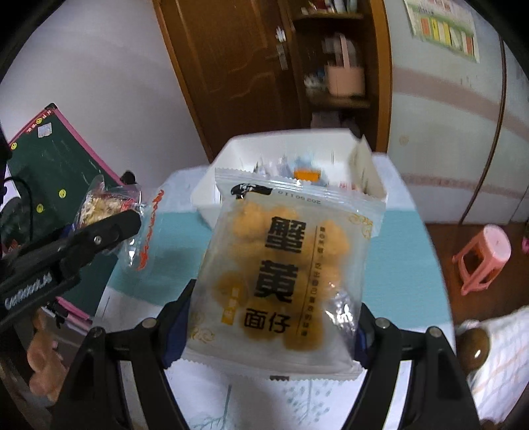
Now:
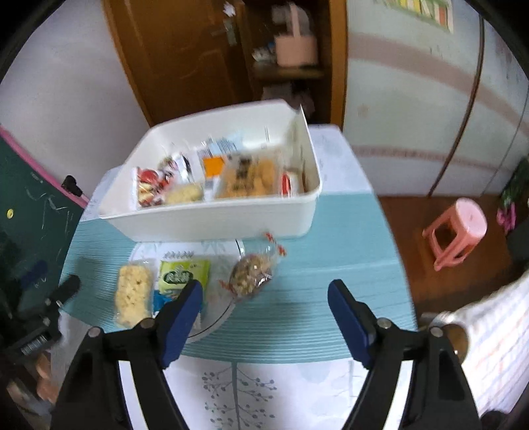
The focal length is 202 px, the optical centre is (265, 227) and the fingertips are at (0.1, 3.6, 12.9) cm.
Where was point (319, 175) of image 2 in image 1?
[386, 189]
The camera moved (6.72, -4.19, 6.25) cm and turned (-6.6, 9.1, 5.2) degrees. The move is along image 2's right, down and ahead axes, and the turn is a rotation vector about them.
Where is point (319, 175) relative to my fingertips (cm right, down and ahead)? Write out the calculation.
Match in image 1: (386, 189)
Lens distortion: too large to triangulate
Estimated depth ~ 19.3 cm
Right of the camera ~ 5.5 cm
Down from the camera ~ -5.2 cm
Offset = (right, down, depth) - fingertips = (5.5, -5.2, 19.3) - (0.1, 3.6, 12.9) = (5.4, -8.8, 6.4) cm
Between the fingers? no
